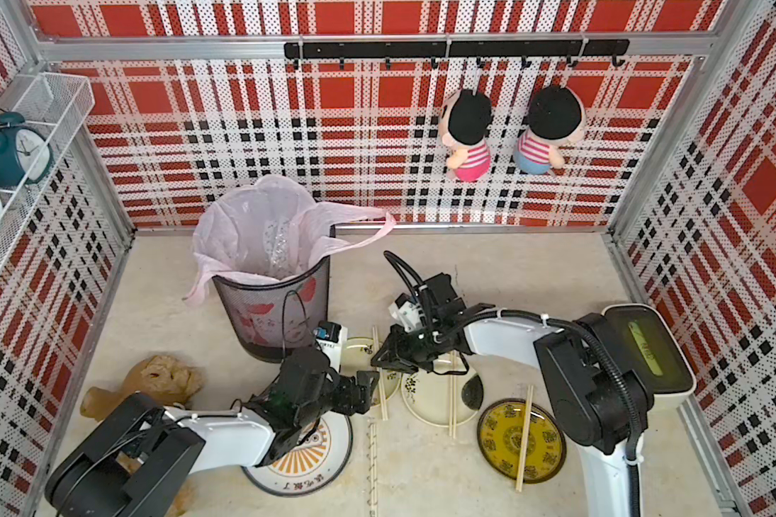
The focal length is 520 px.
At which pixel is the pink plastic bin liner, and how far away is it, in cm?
(259, 229), 96.7 cm
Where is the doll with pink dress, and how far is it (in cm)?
(470, 161), 100.5 cm
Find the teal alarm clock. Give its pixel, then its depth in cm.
(30, 156), 76.2 cm
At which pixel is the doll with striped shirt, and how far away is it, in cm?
(536, 153), 100.7 cm
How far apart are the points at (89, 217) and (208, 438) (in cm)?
79.3
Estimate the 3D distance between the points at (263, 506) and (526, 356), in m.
0.49
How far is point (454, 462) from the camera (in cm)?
88.8
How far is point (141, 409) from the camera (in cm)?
50.4
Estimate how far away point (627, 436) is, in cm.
58.3
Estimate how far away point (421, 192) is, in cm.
123.4
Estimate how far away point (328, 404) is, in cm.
80.2
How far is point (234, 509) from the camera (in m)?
0.84
